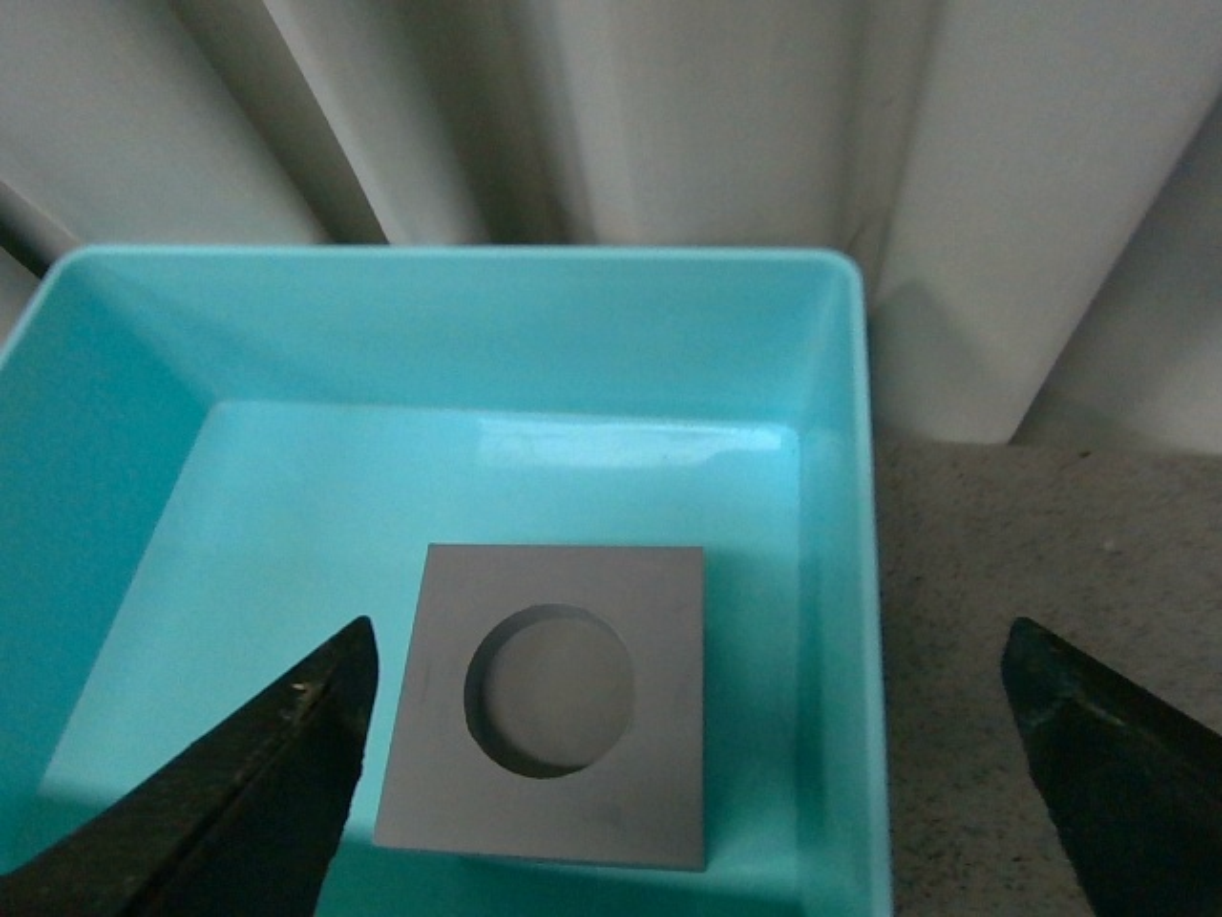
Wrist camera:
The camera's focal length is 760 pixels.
Hey, how wide's the round-recess cube in inches?
3.5 inches

